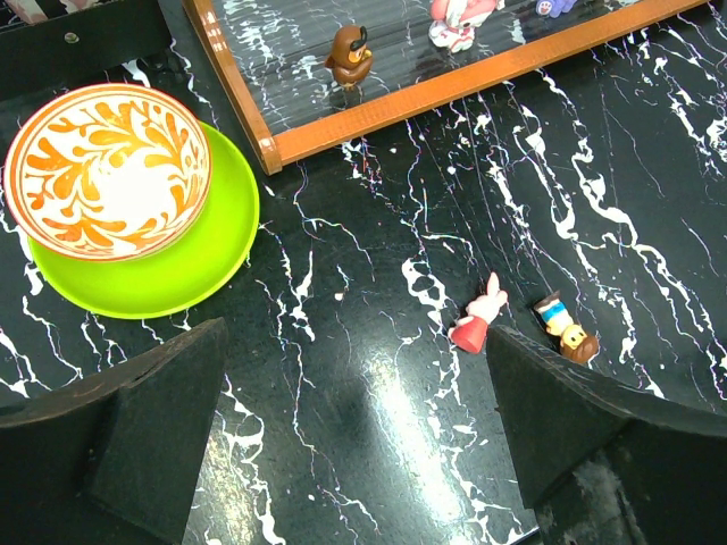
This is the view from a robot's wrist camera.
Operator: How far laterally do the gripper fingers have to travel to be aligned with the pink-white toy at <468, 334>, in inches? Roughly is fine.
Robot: It comes to 3 inches right.
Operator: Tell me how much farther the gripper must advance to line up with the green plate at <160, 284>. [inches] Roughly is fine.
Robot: 4 inches or so.
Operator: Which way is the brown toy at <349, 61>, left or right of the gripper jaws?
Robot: Hmm, left.
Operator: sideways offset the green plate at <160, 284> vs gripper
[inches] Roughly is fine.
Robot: It comes to 5 inches left.
